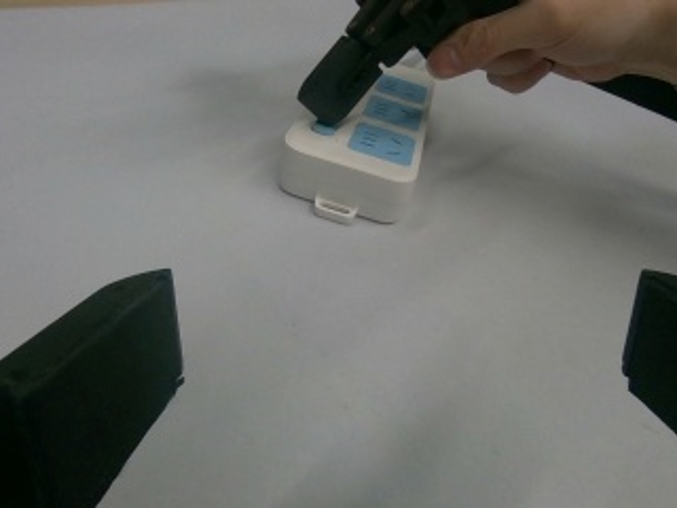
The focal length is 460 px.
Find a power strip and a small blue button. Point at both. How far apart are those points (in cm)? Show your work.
Power strip: pixel (352, 161), depth ≈ 23.0 cm
Small blue button: pixel (377, 142), depth ≈ 25.0 cm
Gap across the image ≈ 2.0 cm
Depth gap = 25.0 − 23.0 = 2.0 cm
Straight-line distance = √(gap across the image² + depth gap²) = √(2.0² + 2.0²) = 2.8 cm
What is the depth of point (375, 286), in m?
0.209
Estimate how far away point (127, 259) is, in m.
0.189
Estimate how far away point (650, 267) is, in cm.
27.4
